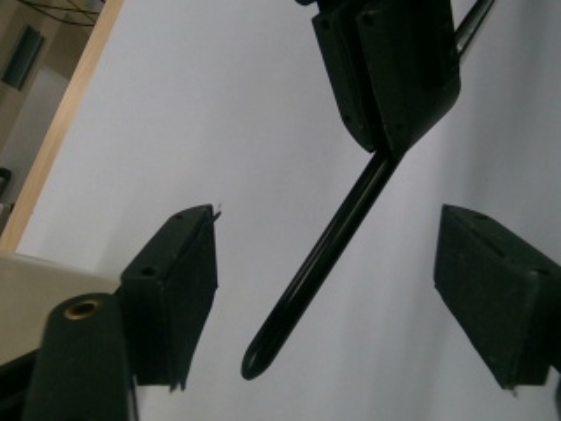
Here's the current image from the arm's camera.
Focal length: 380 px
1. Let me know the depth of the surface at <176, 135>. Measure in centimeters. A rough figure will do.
29 centimeters
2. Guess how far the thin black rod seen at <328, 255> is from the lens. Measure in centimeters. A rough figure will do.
10 centimeters
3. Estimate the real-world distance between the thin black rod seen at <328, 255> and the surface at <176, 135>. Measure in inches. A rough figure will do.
9 inches
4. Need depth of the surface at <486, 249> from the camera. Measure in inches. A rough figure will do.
3 inches
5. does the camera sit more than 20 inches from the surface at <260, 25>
no
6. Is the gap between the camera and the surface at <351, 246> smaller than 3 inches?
no
